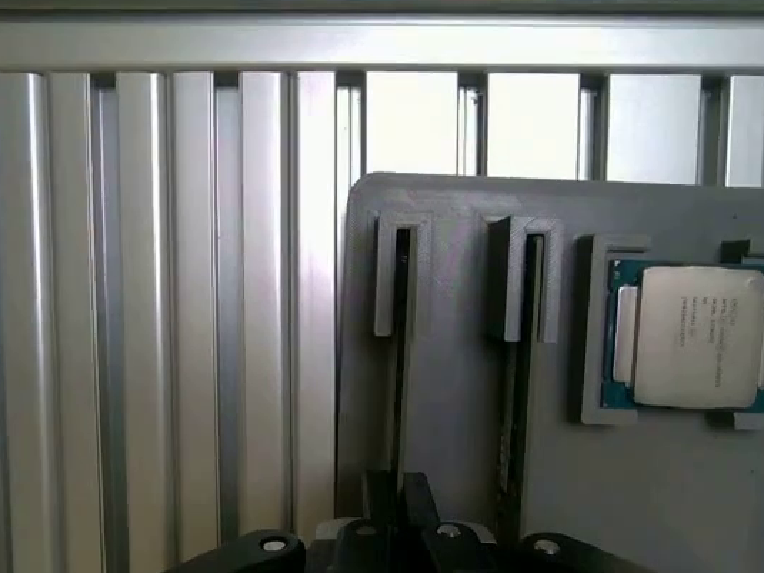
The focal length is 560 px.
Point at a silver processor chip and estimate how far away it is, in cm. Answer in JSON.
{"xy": [700, 313], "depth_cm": 16.3}
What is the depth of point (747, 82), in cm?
18.3
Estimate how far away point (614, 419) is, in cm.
16.8
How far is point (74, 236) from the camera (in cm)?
18.6
